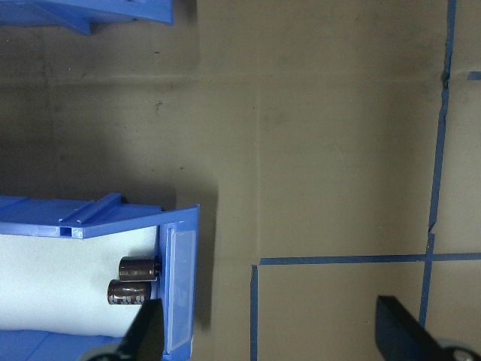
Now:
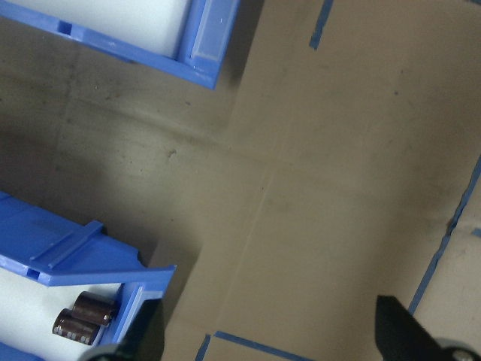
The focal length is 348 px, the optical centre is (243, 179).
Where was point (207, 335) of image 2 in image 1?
[253, 265]
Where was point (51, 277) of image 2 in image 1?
[83, 229]
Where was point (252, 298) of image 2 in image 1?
[282, 217]
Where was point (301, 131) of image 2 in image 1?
[269, 39]
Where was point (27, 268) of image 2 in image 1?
[58, 228]
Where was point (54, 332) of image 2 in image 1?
[110, 301]
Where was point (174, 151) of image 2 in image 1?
[160, 102]
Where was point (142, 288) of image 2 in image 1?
[174, 230]
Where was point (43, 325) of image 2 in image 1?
[101, 307]
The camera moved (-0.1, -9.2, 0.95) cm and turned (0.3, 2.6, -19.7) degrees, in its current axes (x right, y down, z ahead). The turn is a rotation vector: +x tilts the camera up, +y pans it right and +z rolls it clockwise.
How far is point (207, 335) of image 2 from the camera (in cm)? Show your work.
In image 1: (253, 265)
Lens distortion: small
With the camera's turn undone = (253, 265) rotated by (-0.3, -2.6, 19.7) degrees = (208, 263)
Parallax in y = 263 - 335 = -72 px
Pixels from centre = 263 - 179 = 84 px
Depth = (focal length * move down - pixels from centre * move ahead) / parallax = (348 * (-9.2) - 84 * 0.95) / (-72) = (-3201.6 - 79.8) / (-72) = -3281.4 / (-72) = 45.6 cm
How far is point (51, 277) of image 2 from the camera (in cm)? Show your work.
In image 1: (83, 229)
Lens distortion: small
With the camera's turn undone = (83, 229) rotated by (-0.3, -2.6, 19.7) degrees = (56, 171)
Parallax in y = 171 - 277 = -106 px
Pixels from centre = 171 - 179 = -8 px
Depth = (focal length * move down - pixels from centre * move ahead) / parallax = (348 * (-9.2) - (-8) * 0.95) / (-106) = (-3201.6 - (-7.6)) / (-106) = -3194 / (-106) = 30.1 cm
